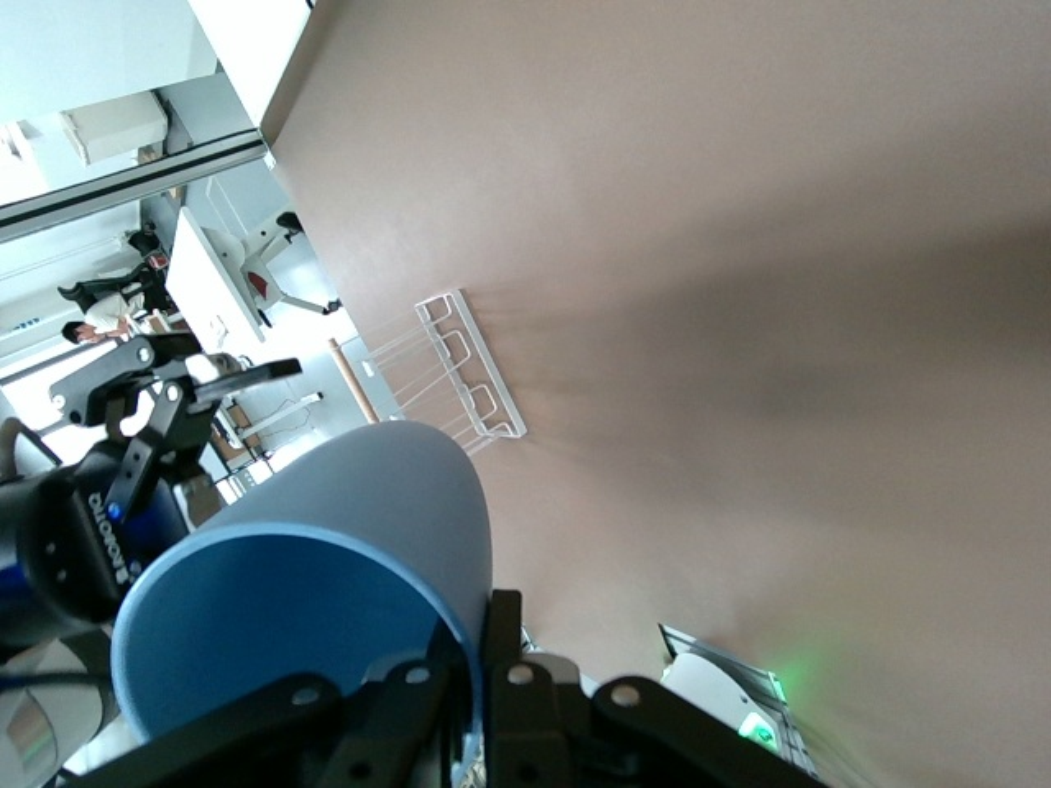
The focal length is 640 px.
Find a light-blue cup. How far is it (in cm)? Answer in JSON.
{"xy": [330, 573], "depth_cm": 19.9}
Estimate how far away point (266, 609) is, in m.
0.18
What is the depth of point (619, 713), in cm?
10.5
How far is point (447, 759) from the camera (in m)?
0.12
